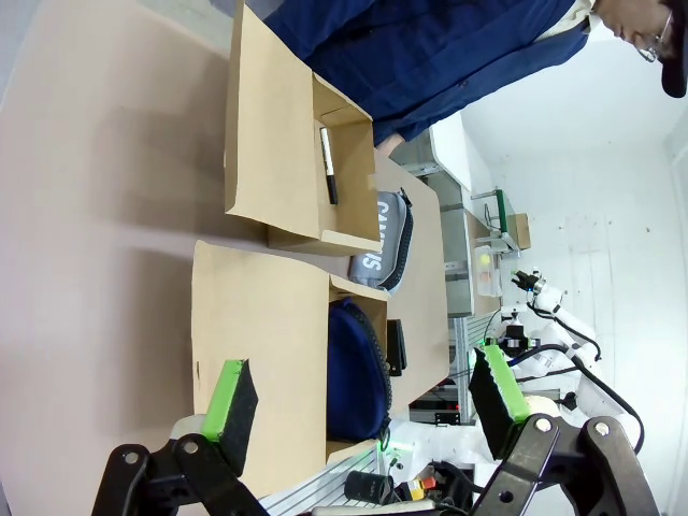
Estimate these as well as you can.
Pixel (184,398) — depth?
About 14.8 in
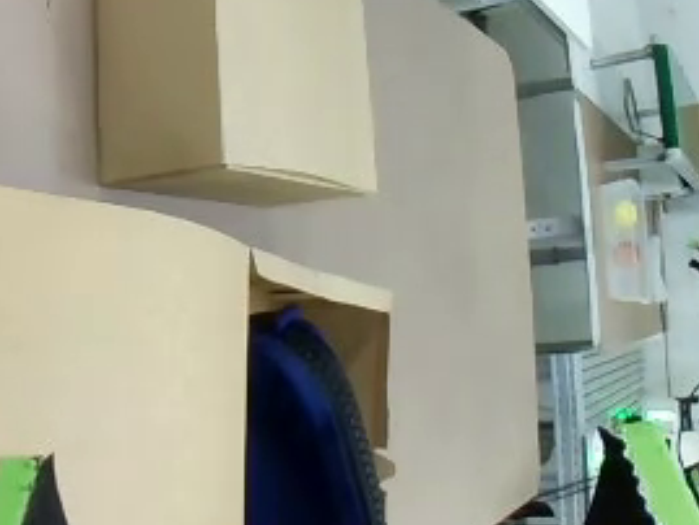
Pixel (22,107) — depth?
About 18.1 in
